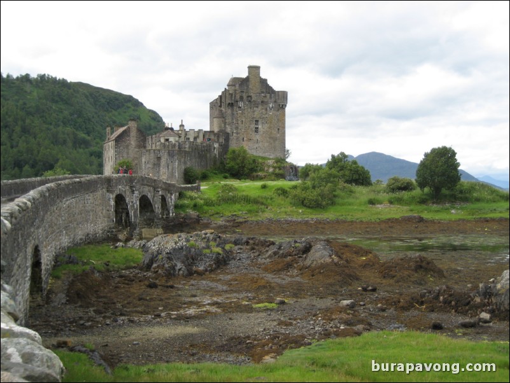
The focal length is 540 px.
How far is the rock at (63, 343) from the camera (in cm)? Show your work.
Edge pixels: (56, 343), (71, 343)
Actual size ≈ 34.9 cm
Size in the image = 71 − 56 = 15 px
Distance = focal length × actual size / size in the image = 540 × 34.9 / 15 = 1256.4 cm
